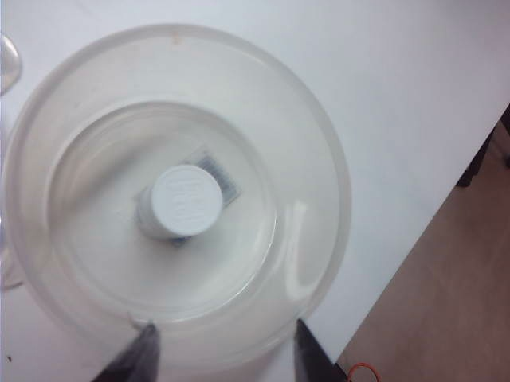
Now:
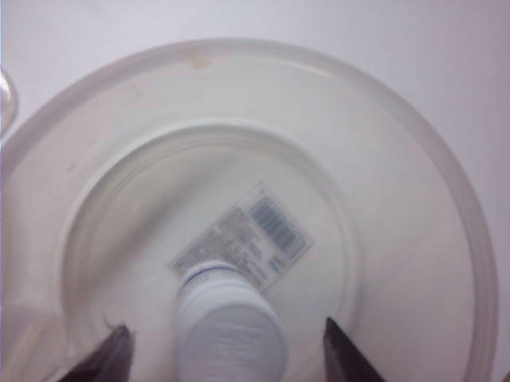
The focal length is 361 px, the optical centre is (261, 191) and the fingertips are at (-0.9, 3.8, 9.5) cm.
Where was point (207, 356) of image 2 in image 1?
[171, 204]
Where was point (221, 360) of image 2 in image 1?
[182, 204]
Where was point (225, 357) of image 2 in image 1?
[183, 202]
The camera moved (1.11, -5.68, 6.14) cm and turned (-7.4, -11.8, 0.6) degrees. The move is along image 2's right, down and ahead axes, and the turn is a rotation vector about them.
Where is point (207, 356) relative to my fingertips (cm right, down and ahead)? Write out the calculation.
In image 1: (171, 204)
Lens distortion: small
With the camera's turn undone = (171, 204) rotated by (7.4, 11.8, -0.6) degrees = (247, 158)
Disparity in y = 158 - 356 = -198 px
Pixels from centre = 158 - 191 = -33 px
Depth = (focal length · move down - pixels from centre · move ahead) / disparity = (361 · (-5.68) - (-33) · 6.14) / (-198) = (-2050.48 - (-202.62)) / (-198) = -1847.86 / (-198) = 9.3 cm
Right of the camera = (x - centre x) · depth / focal length = (207 - 261) · 9.3 / 361 = -1.4 cm
Down from the camera = (y - centre y) · depth / focal length = (356 - 191) · 9.3 / 361 = 4.3 cm
Offset = (right, down, depth) - fingertips = (-1.4, 4.3, 9.3) - (-0.9, 3.8, 9.5) = (-0.5, 0.5, -0.2) cm
Between the fingers? yes
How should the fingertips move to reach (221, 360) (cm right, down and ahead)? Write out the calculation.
In image 1: (182, 204)
Lens distortion: small
With the camera's turn undone = (182, 204) rotated by (7.4, 11.8, -0.6) degrees = (257, 158)
Disparity in y = 158 - 360 = -202 px
Pixels from centre = 158 - 191 = -33 px
Depth = (focal length · move down - pixels from centre · move ahead) / disparity = (361 · (-5.68) - (-33) · 6.14) / (-202) = (-2050.48 - (-202.62)) / (-202) = -1847.86 / (-202) = 9.1 cm
Right of the camera = (x - centre x) · depth / focal length = (221 - 261) · 9.1 / 361 = -1.0 cm
Down from the camera = (y - centre y) · depth / focal length = (360 - 191) · 9.1 / 361 = 4.3 cm
Offset = (right, down, depth) - fingertips = (-1.0, 4.3, 9.1) - (-0.9, 3.8, 9.5) = (-0.1, 0.5, -0.4) cm
Between the fingers? yes
